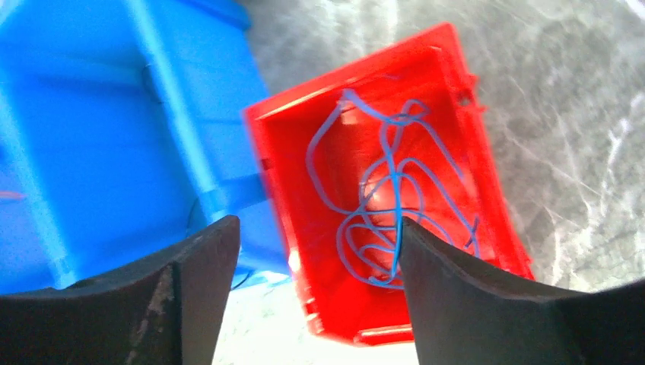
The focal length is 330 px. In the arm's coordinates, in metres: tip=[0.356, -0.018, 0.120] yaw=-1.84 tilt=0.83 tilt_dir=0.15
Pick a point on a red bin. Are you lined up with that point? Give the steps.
Red bin: at (415, 71)
Where the gripper would land if lowered straight down: (378, 189)
Gap right in the image ≈ 0.031 m
Gap up in the image ≈ 0.074 m
Image right, in the arm's axes = (cos(yaw), sin(yaw)) = (cos(-1.84), sin(-1.84)) = (-0.266, -0.964)
Image up, in the arm's axes = (-sin(yaw), cos(yaw)) = (0.964, -0.266)
Move = gap right · image right + gap up · image up = 0.031 · (-0.266, -0.964) + 0.074 · (0.964, -0.266) = (0.063, -0.050) m
New position = tip + move = (0.356, -0.018) + (0.063, -0.050) = (0.419, -0.068) m
Length of the move = √(0.063² + (-0.050)²) = 0.080 m
Lined up (within 0.02 m)? 0.080 ≥ 0.02, so no
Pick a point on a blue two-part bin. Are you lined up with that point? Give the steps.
Blue two-part bin: at (131, 81)
Where the gripper would land if lowered straight down: (378, 189)
Gap right in the image ≈ -0.234 m
Gap up in the image ≈ 0.090 m
Image right, in the arm's axes = (cos(yaw), sin(yaw)) = (cos(-1.84), sin(-1.84)) = (-0.266, -0.964)
Image up, in the arm's axes = (-sin(yaw), cos(yaw)) = (0.964, -0.266)
Move = gap right · image right + gap up · image up = -0.234 · (-0.266, -0.964) + 0.090 · (0.964, -0.266) = (0.149, 0.202) m
New position = tip + move = (0.356, -0.018) + (0.149, 0.202) = (0.505, 0.184) m
Length of the move = √(0.149² + 0.202²) = 0.251 m
Lined up (within 0.02 m)? 0.251 ≥ 0.02, so no
